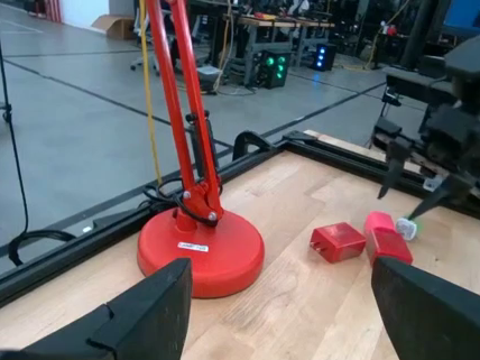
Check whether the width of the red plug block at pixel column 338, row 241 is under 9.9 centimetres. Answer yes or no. yes
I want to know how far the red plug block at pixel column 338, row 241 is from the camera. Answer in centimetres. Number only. 45.0
